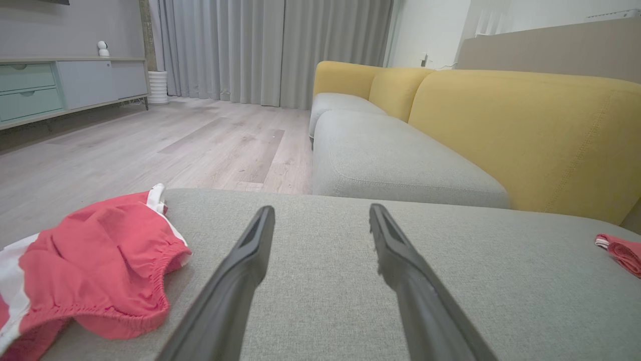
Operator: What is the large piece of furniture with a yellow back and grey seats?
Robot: A sofa
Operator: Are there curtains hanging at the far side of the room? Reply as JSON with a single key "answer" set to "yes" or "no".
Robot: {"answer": "yes"}
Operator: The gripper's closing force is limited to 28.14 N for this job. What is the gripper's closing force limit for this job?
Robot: The closing force limit is 28.14 N.
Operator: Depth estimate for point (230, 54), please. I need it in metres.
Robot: About 3.4 meters.
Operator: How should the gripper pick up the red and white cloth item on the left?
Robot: Pinch a raised fold of the fabric gently and lift it slowly so it doesn't snag or slip.
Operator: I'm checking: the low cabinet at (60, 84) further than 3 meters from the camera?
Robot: nope
